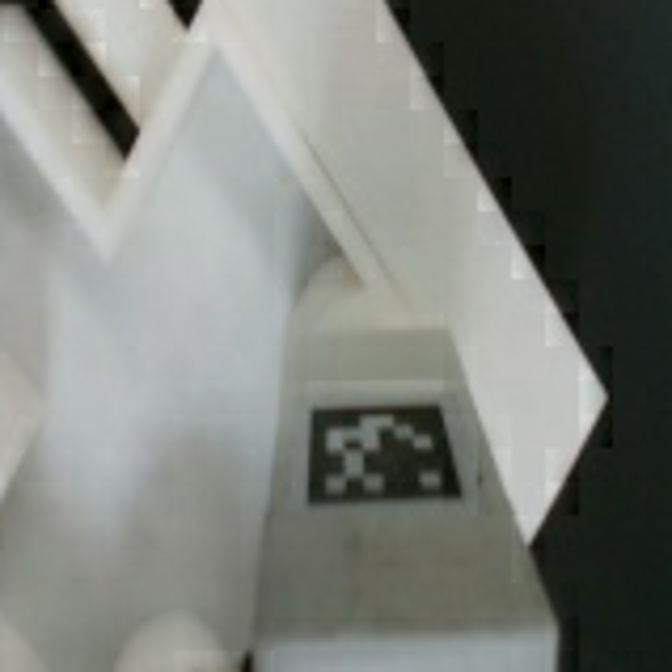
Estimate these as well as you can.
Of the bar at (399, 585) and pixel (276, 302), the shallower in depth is the bar at (399, 585).
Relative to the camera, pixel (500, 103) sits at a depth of 159 mm.
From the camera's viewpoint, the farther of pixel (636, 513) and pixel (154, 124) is pixel (636, 513).
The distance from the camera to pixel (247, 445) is 164 mm.
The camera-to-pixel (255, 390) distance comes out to 162 mm.
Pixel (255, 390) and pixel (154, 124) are 48 mm apart.
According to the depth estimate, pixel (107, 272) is 156 mm from the camera.
